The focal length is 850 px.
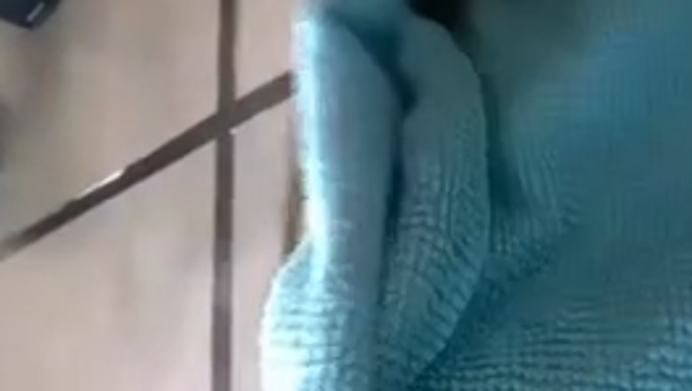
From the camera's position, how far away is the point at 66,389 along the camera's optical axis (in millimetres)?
2173

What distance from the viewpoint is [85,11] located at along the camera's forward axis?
2658 mm

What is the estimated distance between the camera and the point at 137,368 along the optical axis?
195.8 centimetres

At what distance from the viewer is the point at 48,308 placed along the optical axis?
2.355 m

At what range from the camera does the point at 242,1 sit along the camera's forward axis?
2.034 meters

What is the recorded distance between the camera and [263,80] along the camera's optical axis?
6.207 ft

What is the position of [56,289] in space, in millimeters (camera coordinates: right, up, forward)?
(-825, -267, 2343)

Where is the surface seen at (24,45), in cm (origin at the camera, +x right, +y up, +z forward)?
(-111.8, 51.6, 294.3)

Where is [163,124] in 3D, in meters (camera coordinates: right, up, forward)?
(-0.465, 0.176, 2.165)

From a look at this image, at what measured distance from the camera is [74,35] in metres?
2.666

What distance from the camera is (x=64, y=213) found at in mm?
2426

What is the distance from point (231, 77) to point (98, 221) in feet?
1.987

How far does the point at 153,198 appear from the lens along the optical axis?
82.78 inches

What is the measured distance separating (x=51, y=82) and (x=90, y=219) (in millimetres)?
633
